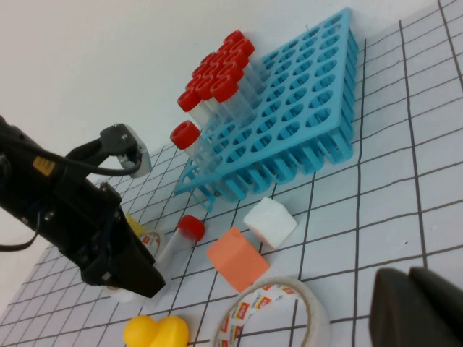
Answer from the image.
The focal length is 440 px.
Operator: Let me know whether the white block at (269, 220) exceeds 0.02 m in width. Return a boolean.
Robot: True
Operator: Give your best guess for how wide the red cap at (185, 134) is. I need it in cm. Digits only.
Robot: 2.8
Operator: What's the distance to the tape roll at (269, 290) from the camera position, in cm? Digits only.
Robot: 34.9
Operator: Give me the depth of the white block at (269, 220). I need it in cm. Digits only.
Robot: 39.7
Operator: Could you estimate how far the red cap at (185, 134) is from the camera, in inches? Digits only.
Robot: 17.9
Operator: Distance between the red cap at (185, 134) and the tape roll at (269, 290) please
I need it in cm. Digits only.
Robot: 18.8
